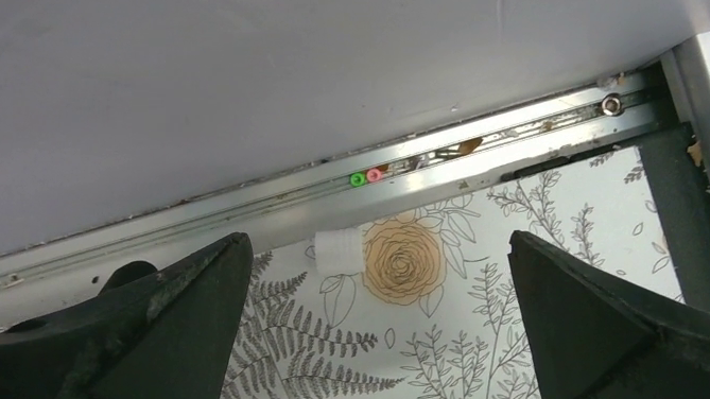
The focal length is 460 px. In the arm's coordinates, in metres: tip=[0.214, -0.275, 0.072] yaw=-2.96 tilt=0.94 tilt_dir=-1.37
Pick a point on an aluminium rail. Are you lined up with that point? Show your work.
Aluminium rail: pixel (374, 188)
Spot straight below the gripper: (385, 236)
Offset right in the image ≈ -0.007 m
Offset up in the image ≈ 0.026 m
Image right, in the arm's axes = (cos(yaw), sin(yaw)) = (cos(-2.96), sin(-2.96)) = (-0.984, -0.181)
Image up, in the arm's axes = (-sin(yaw), cos(yaw)) = (0.181, -0.984)
Move = offset right * image right + offset up * image up = -0.007 * (-0.984, -0.181) + 0.026 * (0.181, -0.984) = (0.012, -0.024) m
Goal = tip + move = (0.214, -0.275) + (0.012, -0.024) = (0.226, -0.299) m
Distance to move = sqrt(0.012^2 + (-0.024)^2) = 0.027 m
Lined up (within 0.02 m)? 0.027 >= 0.02, so no
